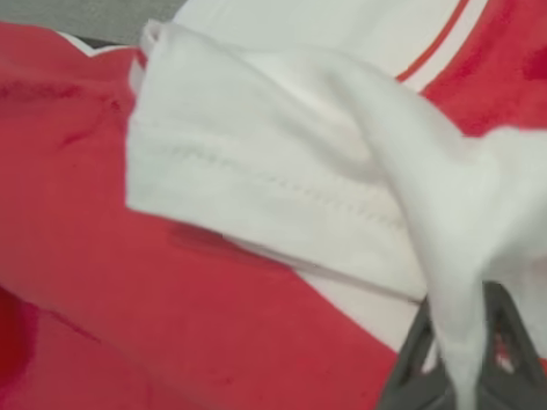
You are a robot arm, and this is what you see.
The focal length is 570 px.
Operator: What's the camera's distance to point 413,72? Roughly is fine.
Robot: 16 centimetres
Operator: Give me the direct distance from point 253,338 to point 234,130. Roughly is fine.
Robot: 4 centimetres
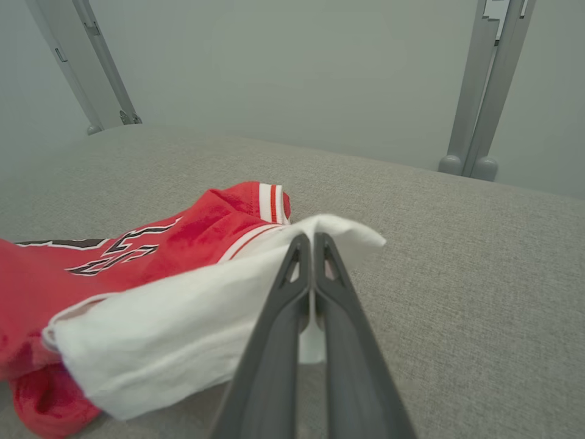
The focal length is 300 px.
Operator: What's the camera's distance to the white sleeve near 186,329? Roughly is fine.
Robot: 10 centimetres
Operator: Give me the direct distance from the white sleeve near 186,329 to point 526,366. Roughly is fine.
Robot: 16 centimetres
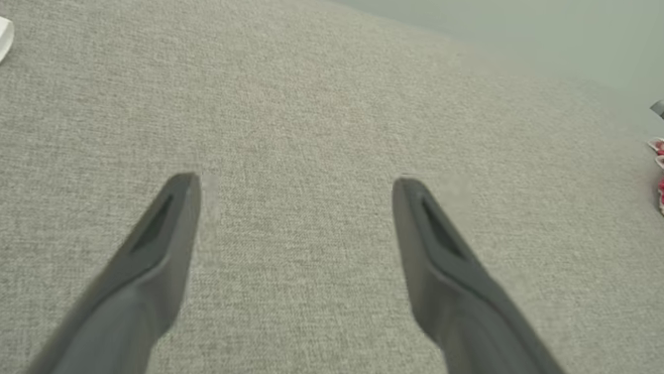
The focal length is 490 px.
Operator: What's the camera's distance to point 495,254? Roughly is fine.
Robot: 24 centimetres
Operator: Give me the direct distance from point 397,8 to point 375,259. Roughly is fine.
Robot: 62 centimetres
